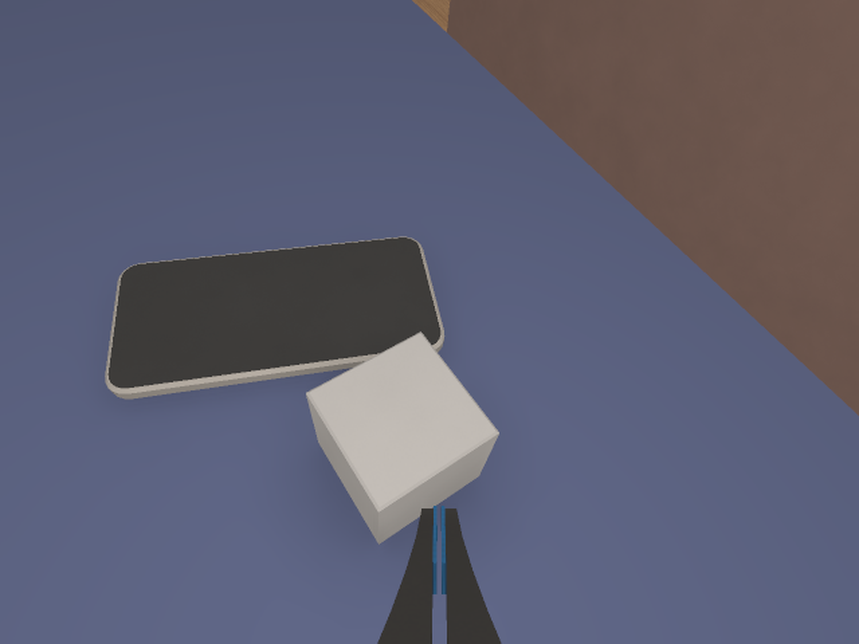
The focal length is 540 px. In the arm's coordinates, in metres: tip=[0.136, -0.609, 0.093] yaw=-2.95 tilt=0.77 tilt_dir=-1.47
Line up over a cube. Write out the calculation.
Cube: at (400, 434)
Going straight down, the gripper lands at: (416, 584)
Error right in the image ≈ -0.009 m
Error up in the image ≈ 0.041 m
Image right, in the arm's axes = (cos(yaw), sin(yaw)) = (cos(-2.95), sin(-2.95)) = (-0.982, -0.190)
Image up, in the arm's axes = (-sin(yaw), cos(yaw)) = (0.190, -0.982)
Move = error right * image right + error up * image up = -0.009 * (-0.982, -0.190) + 0.041 * (0.190, -0.982) = (0.017, -0.039) m
Goal = tip + move = (0.136, -0.609) + (0.017, -0.039) = (0.153, -0.648) m
Length of the move = sqrt(0.017^2 + (-0.039)^2) = 0.043 m
Already lined up (within 0.02 m)? 0.043 >= 0.02, so no
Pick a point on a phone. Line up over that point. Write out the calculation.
Phone: at (266, 314)
Going straight down, the gripper lands at: (416, 584)
Error right in the image ≈ -0.076 m
Error up in the image ≈ 0.116 m
Image right, in the arm's axes = (cos(yaw), sin(yaw)) = (cos(-2.95), sin(-2.95)) = (-0.982, -0.190)
Image up, in the arm's axes = (-sin(yaw), cos(yaw)) = (0.190, -0.982)
Move = error right * image right + error up * image up = -0.076 * (-0.982, -0.190) + 0.116 * (0.190, -0.982) = (0.097, -0.099) m
Goal = tip + move = (0.136, -0.609) + (0.097, -0.099) = (0.233, -0.708) m
Length of the move = sqrt(0.097^2 + (-0.099)^2) = 0.139 m
Already lined up (within 0.02 m)? 0.139 >= 0.02, so no
